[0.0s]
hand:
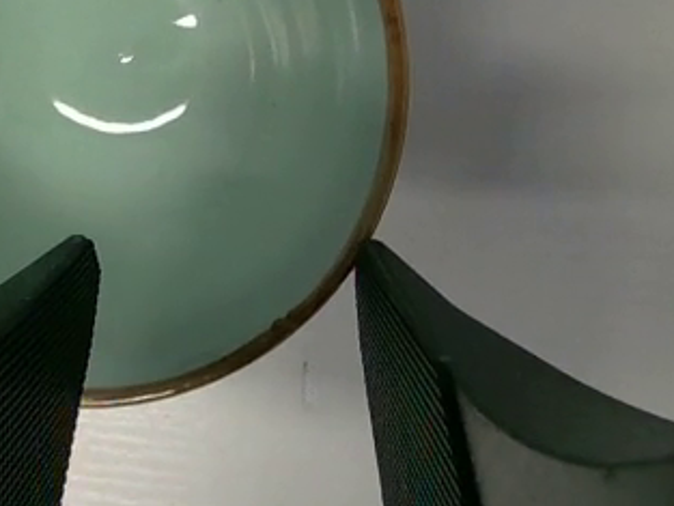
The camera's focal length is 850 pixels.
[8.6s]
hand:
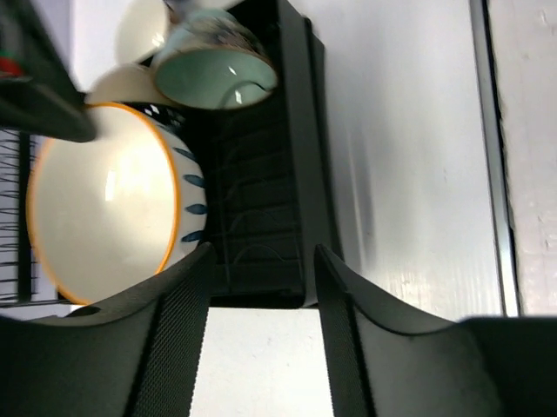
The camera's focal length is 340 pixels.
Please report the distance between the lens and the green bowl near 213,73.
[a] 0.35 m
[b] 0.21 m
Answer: a
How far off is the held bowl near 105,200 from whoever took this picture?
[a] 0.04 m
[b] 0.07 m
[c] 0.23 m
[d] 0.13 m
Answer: c
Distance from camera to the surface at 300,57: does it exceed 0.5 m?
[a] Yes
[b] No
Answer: b
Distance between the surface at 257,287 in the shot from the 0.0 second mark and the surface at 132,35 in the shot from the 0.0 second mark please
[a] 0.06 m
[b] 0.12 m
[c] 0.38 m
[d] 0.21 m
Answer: a
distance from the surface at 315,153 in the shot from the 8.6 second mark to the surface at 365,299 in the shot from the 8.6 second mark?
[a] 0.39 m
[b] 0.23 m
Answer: b
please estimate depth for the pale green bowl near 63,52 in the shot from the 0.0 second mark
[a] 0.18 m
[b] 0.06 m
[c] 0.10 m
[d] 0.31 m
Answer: a
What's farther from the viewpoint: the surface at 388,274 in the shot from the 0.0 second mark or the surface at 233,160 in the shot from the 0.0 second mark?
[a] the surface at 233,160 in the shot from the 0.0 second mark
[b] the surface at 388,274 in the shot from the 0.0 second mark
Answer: a
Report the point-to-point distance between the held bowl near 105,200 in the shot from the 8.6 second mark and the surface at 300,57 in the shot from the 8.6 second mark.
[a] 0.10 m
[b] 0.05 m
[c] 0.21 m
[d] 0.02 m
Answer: c
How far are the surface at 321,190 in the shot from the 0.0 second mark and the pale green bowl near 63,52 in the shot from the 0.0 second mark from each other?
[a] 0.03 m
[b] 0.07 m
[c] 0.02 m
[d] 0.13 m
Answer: b
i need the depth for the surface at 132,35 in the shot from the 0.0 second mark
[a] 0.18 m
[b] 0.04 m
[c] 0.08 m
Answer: a
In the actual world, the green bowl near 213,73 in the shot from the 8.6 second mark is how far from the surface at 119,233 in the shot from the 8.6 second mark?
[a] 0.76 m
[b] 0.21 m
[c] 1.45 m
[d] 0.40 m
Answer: b
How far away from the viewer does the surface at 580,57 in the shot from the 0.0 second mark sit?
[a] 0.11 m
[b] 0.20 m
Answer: b
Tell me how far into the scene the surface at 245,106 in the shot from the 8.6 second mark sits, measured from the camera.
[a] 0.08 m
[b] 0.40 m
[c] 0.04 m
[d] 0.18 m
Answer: b
